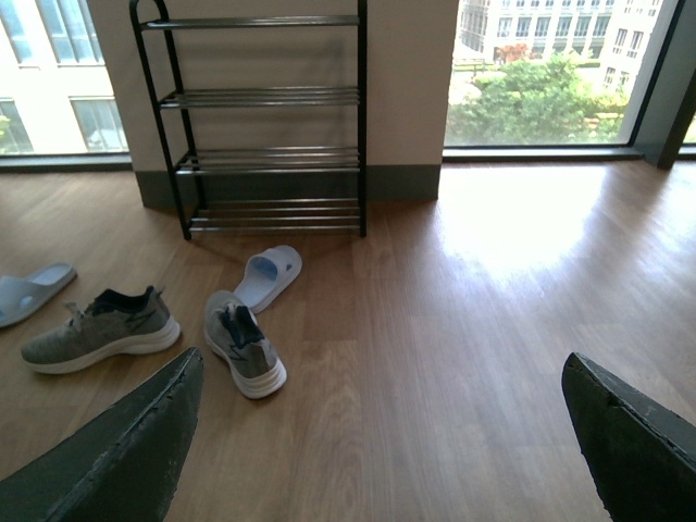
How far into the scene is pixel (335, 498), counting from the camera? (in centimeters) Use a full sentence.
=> Looking through the camera, pixel (335, 498) is about 59.1 centimeters away.
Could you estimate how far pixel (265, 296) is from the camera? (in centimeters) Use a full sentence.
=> The camera sees pixel (265, 296) at a depth of 92.4 centimeters.
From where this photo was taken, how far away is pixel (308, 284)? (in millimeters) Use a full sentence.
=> The camera sees pixel (308, 284) at a depth of 1003 millimeters.
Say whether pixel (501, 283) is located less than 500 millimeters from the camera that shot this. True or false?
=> False
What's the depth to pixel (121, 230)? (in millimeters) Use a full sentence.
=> The distance from the camera to pixel (121, 230) is 1232 millimeters.
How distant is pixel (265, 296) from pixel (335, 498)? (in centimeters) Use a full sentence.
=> The direct distance between pixel (335, 498) and pixel (265, 296) works out to 44.9 centimeters.
